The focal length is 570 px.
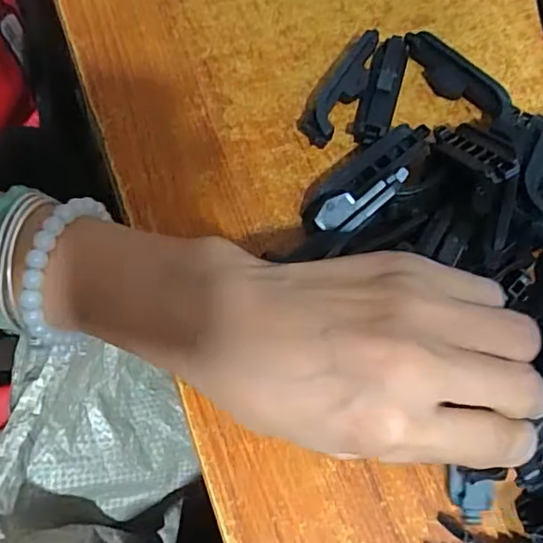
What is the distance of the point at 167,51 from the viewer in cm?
31.6

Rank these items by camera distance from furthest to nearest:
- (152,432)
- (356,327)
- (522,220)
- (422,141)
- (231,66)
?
(152,432) → (231,66) → (422,141) → (522,220) → (356,327)

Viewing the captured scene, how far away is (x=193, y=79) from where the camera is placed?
30.5 cm

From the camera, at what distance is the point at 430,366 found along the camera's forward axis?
0.516 ft

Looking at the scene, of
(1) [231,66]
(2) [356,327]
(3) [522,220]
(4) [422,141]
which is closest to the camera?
(2) [356,327]

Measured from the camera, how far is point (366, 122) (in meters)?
0.279

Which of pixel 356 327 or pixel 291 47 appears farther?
pixel 291 47

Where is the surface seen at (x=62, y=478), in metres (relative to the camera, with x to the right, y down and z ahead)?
(-0.118, 0.117, 0.320)

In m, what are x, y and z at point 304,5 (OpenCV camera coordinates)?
(0.019, -0.156, 0.331)

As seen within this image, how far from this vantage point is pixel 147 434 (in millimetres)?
366

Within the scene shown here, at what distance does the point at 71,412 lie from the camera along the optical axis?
0.326 m

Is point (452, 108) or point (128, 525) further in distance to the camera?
point (128, 525)

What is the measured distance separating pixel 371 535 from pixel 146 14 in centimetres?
29.3

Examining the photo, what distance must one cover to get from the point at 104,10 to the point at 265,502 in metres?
0.279

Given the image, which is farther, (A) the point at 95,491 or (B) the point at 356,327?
(A) the point at 95,491

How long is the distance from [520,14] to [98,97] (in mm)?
247

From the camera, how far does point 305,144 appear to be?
0.291 m

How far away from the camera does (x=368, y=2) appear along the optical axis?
33.4cm

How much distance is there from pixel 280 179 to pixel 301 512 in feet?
0.505

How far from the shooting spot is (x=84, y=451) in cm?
32.9

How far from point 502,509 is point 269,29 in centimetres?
26.8

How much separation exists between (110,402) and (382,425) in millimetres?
244

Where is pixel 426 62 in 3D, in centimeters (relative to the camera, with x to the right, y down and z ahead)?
(8.5, -11.4, 30.8)
